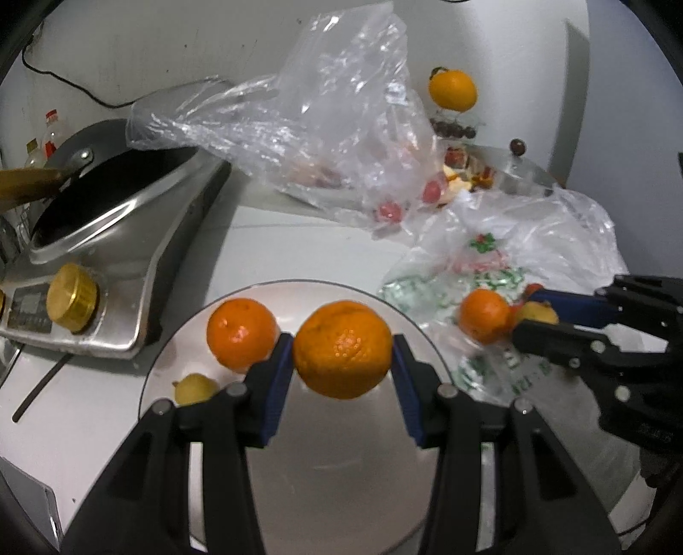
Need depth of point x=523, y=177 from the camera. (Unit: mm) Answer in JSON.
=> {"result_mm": 316}
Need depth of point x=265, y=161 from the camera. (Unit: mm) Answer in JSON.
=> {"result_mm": 266}
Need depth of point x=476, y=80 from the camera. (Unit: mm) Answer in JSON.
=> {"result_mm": 443}
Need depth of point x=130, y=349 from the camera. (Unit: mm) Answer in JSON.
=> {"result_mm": 99}
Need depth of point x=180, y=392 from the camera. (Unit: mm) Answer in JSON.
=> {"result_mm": 118}
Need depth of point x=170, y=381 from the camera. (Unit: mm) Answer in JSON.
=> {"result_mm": 127}
